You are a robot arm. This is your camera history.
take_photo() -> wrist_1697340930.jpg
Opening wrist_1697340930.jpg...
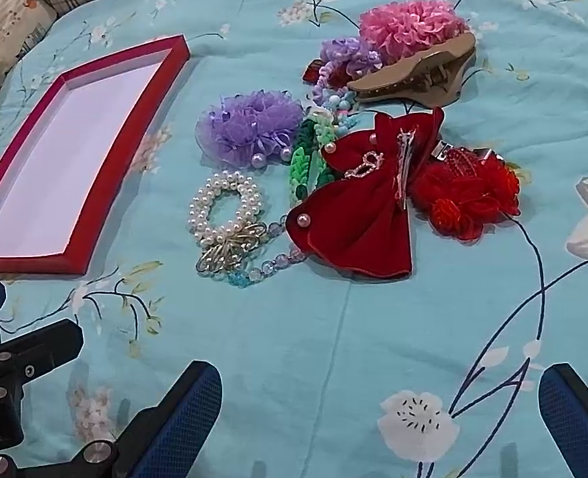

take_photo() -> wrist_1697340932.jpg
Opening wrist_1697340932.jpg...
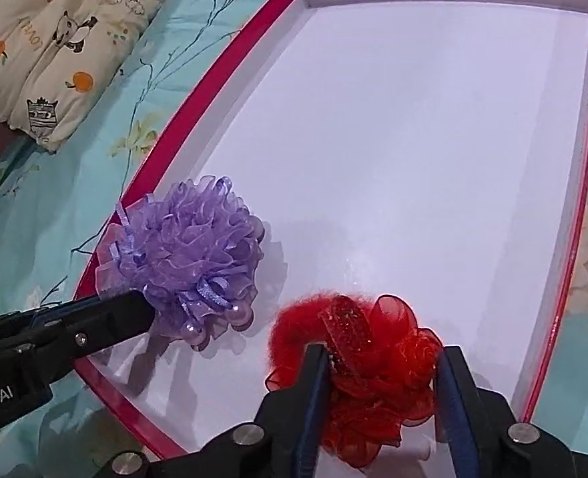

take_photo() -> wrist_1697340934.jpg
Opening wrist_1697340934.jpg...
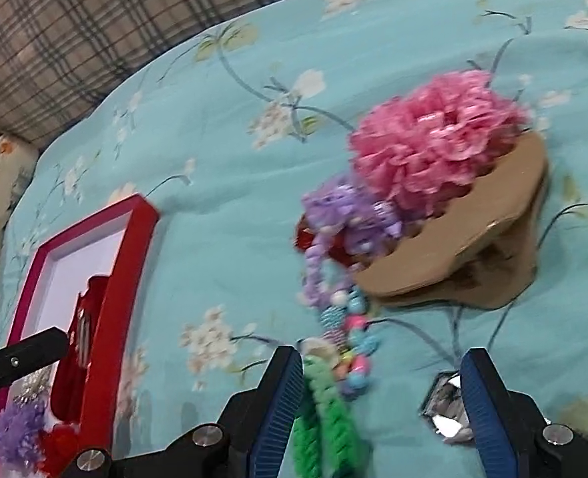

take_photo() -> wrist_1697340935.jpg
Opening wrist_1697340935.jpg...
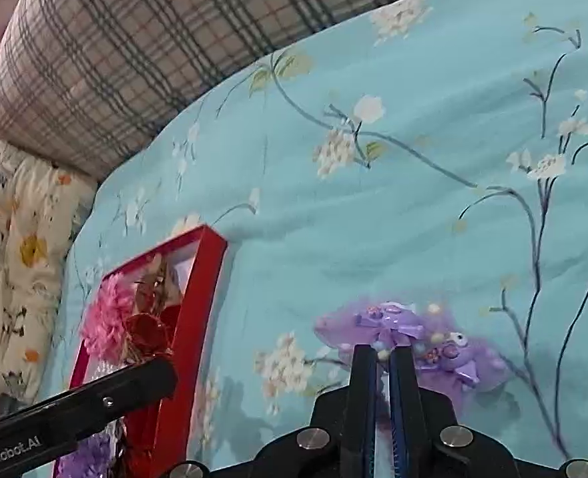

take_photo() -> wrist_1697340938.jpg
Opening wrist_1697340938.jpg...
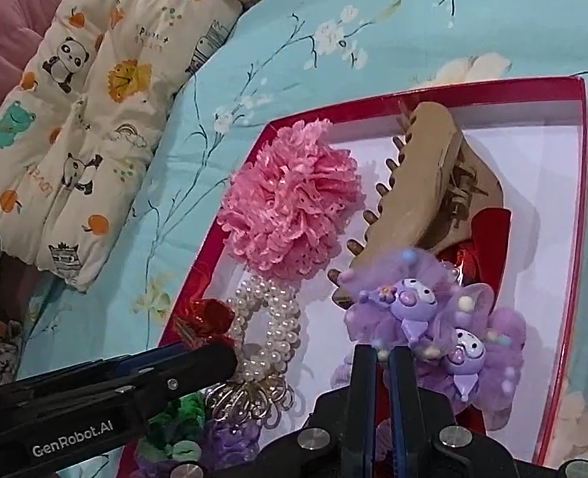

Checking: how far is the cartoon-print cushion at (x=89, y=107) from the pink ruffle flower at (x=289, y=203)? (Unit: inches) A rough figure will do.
Approximately 16 inches
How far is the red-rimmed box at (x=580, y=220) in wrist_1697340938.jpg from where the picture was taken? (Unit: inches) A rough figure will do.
Approximately 5 inches
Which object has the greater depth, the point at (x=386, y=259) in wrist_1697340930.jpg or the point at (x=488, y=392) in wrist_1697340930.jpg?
The point at (x=386, y=259) in wrist_1697340930.jpg
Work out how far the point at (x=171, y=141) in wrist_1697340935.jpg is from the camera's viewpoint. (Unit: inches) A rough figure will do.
Approximately 20 inches
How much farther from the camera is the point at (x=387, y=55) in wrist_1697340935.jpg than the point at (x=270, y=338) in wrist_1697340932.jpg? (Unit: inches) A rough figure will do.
7 inches
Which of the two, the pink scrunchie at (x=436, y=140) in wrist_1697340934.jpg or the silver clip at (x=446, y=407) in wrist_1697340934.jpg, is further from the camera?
The pink scrunchie
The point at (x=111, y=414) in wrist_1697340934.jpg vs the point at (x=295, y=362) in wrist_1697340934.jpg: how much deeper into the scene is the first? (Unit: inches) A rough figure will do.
Approximately 6 inches
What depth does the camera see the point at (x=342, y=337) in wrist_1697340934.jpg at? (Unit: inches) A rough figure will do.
Approximately 8 inches
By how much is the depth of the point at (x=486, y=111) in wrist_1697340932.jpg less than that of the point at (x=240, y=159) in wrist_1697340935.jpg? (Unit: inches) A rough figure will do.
9 inches
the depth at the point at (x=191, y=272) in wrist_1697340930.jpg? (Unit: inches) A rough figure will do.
Approximately 10 inches
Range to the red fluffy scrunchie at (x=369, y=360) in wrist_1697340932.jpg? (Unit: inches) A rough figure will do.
Approximately 4 inches
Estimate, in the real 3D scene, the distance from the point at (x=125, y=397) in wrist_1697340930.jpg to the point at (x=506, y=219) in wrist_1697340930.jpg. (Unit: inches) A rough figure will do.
Approximately 9 inches
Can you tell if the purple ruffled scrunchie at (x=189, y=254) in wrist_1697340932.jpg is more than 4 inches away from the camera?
Yes
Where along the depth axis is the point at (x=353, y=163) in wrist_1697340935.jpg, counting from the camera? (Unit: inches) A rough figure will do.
Approximately 12 inches
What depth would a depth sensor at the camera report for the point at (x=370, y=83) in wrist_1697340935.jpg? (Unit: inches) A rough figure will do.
Approximately 13 inches
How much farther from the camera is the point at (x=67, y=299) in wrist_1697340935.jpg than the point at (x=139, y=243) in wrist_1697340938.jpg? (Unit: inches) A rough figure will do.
8 inches
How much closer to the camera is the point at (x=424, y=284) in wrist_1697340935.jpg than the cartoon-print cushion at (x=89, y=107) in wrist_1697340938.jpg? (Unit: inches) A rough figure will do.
10 inches
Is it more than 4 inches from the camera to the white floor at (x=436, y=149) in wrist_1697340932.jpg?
Yes
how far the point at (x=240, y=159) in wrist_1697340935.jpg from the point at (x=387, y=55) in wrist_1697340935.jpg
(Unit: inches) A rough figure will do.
Approximately 7 inches
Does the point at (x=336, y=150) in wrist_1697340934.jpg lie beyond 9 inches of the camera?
Yes
